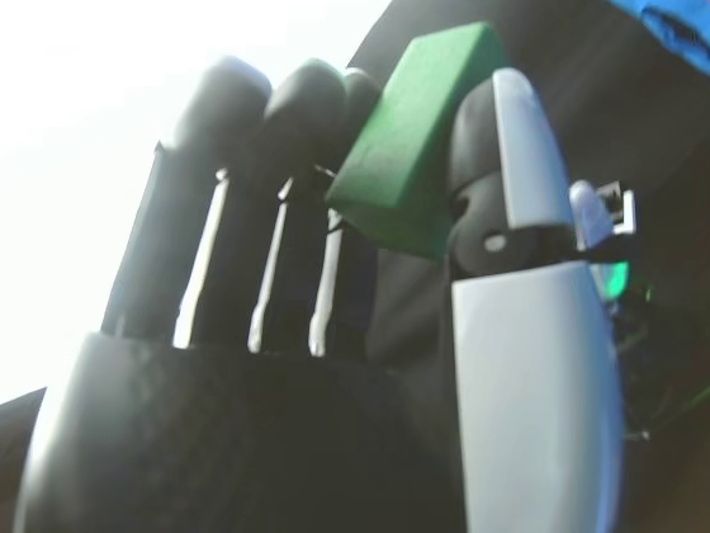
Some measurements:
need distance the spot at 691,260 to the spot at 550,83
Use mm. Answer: 335 millimetres
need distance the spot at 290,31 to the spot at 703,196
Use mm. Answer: 586 millimetres
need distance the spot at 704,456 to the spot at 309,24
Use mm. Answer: 720 millimetres
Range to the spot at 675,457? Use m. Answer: 0.538 metres
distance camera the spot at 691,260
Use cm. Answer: 57.0 centimetres
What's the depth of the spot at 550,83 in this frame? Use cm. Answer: 64.5 centimetres
